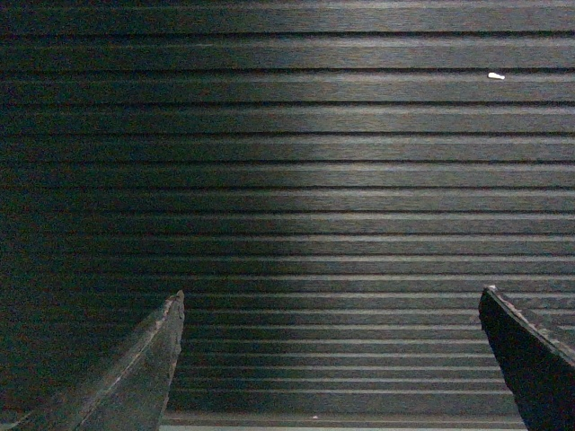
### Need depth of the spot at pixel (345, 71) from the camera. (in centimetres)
Approx. 25.9 centimeters

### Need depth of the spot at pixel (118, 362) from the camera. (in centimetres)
Approx. 7.5 centimeters

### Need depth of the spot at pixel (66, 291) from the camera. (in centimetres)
Approx. 36.5 centimeters

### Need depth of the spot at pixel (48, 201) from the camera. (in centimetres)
Approx. 31.4 centimeters

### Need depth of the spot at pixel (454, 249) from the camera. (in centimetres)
Approx. 34.0 centimeters

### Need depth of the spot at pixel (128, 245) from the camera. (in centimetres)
Approx. 33.6 centimeters

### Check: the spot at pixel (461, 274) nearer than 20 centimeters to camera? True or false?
False

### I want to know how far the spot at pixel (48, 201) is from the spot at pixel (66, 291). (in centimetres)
Approx. 10.4 centimeters

